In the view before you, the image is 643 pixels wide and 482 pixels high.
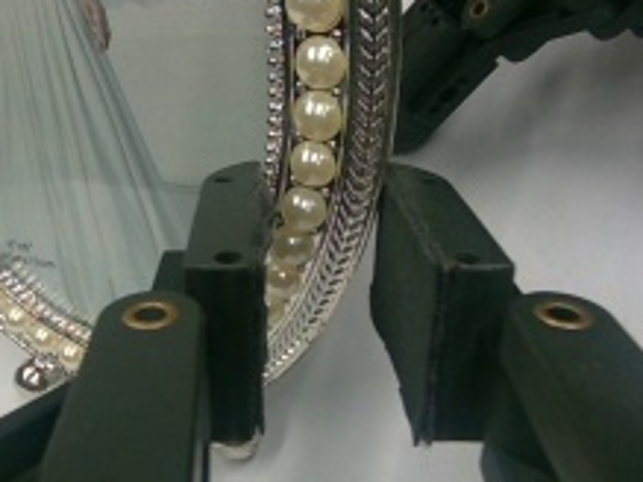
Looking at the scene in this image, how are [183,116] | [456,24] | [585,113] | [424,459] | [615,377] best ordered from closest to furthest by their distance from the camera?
[615,377], [183,116], [424,459], [456,24], [585,113]

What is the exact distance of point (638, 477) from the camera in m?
0.054

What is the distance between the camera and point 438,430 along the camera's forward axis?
0.283 feet

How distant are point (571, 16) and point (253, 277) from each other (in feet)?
0.376

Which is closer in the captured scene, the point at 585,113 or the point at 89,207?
the point at 89,207

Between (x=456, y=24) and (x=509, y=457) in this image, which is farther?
(x=456, y=24)

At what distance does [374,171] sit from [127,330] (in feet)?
0.144

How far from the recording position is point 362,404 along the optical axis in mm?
151

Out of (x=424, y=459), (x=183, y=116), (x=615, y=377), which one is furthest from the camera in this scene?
(x=424, y=459)

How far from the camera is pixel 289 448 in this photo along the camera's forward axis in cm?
14.8

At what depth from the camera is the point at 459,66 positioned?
16.9 centimetres

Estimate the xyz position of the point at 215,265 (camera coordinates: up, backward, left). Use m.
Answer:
(-0.003, -0.078, 0.013)

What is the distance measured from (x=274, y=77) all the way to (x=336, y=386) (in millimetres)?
86

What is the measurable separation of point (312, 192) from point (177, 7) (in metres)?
0.041

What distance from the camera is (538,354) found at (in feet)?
0.228

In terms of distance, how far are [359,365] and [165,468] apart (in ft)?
0.354

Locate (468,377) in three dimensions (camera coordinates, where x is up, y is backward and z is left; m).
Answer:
(-0.018, -0.084, -0.019)

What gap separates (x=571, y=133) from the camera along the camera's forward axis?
0.635 feet

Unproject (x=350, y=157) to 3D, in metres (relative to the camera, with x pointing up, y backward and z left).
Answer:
(0.012, -0.095, -0.004)

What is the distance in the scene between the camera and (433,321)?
8.1 centimetres

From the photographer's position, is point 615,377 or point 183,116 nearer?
point 615,377

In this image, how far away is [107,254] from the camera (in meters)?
0.147

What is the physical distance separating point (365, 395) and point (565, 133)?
0.331ft
